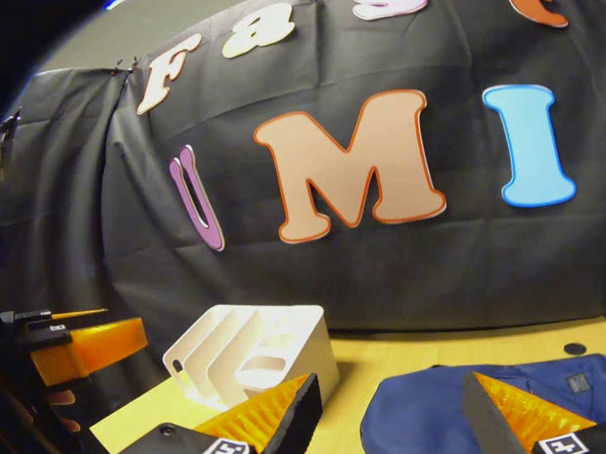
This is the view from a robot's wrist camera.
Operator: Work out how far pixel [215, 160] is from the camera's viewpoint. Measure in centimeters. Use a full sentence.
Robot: Seen from the camera, pixel [215, 160] lies at a depth of 69 cm.
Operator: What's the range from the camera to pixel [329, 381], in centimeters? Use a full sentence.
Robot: Pixel [329, 381] appears at a camera distance of 50 cm.
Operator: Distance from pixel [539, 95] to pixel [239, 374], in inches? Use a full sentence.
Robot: In the real scene, pixel [239, 374] and pixel [539, 95] are separated by 35 in, point to point.
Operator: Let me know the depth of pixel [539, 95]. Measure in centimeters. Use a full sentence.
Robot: The distance between the lens and pixel [539, 95] is 39 cm.
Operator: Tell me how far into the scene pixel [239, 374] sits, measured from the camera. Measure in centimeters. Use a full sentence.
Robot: The camera is separated from pixel [239, 374] by 45 cm.
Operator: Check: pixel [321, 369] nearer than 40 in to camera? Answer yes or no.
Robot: Yes
